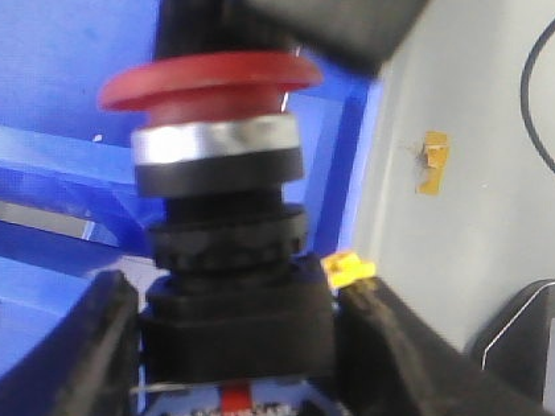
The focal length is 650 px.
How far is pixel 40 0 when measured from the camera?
0.472 metres

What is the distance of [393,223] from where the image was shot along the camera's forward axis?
1240mm

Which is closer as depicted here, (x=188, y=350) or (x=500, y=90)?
(x=188, y=350)

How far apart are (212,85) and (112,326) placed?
1.56 inches

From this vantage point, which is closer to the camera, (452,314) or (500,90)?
(452,314)

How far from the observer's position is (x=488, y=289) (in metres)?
1.174

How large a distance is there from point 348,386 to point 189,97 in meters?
0.055

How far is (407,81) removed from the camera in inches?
52.76

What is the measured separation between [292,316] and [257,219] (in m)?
0.016

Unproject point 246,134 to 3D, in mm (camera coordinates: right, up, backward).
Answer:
(-5, 11, -100)

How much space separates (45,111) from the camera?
441mm

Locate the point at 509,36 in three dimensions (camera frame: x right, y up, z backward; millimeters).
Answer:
(473, 353, -1350)

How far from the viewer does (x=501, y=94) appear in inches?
51.54

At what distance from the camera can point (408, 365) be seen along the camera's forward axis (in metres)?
0.088

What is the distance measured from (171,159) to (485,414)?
56 mm

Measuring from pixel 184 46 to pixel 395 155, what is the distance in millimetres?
1195

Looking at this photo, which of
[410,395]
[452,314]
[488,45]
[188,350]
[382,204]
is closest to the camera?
[410,395]

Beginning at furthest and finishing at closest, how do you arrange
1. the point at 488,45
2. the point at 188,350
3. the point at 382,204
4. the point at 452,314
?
1. the point at 488,45
2. the point at 382,204
3. the point at 452,314
4. the point at 188,350

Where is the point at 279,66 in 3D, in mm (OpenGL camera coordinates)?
(0, 22, -100)

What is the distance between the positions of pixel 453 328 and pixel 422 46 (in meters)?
0.580

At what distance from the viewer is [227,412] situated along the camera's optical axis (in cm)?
10.6

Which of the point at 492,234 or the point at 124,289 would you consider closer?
the point at 124,289

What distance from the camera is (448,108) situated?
4.299 ft
